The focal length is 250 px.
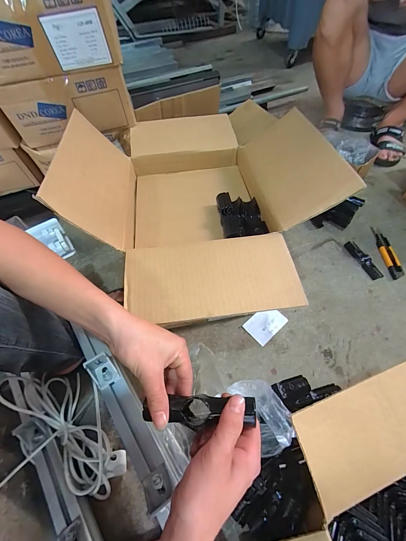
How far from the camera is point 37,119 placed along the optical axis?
0.575 meters

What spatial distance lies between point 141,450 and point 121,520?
0.612 ft

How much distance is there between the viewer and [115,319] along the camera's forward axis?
0.282 metres

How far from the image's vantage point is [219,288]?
36.3cm

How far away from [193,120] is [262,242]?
0.452 meters

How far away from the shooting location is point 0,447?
49.0cm

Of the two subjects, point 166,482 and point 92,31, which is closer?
point 166,482

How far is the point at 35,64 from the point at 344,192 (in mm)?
637

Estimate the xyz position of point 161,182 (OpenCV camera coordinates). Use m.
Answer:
(-0.106, -0.222, 0.624)

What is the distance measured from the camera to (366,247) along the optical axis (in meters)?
0.726

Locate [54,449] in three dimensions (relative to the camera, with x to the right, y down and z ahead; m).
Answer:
(-0.270, 0.326, 0.448)

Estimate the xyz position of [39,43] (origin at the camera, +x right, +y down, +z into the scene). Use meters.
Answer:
(-0.311, -0.433, 0.471)

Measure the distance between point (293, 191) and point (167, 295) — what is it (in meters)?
0.316

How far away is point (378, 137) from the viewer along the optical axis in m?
0.964

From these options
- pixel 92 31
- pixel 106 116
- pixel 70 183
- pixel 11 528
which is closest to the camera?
pixel 70 183

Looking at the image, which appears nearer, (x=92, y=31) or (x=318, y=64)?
(x=92, y=31)

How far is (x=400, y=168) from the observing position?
932 mm

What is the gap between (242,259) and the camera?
1.289 ft

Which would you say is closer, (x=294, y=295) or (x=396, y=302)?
(x=294, y=295)

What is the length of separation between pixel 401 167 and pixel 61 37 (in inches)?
44.10

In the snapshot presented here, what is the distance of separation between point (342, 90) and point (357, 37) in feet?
0.616

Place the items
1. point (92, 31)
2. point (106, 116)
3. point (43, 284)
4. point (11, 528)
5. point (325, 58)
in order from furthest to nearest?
point (325, 58)
point (106, 116)
point (92, 31)
point (11, 528)
point (43, 284)

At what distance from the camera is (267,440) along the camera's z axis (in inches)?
15.74
